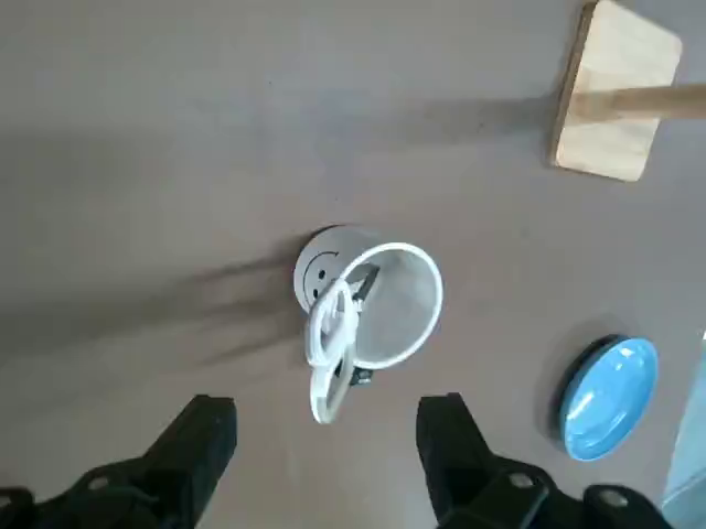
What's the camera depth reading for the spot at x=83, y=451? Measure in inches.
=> The camera is 12.7in from the spot at x=83, y=451.
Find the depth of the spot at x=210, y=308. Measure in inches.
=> It's about 13.3in away.
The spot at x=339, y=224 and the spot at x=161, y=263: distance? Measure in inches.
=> Around 5.7in, point to point.
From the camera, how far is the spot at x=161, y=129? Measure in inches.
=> Somewhere near 11.3in.
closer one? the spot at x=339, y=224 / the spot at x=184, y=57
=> It's the spot at x=184, y=57.
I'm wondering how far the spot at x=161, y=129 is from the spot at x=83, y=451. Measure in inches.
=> It comes to 9.8in.
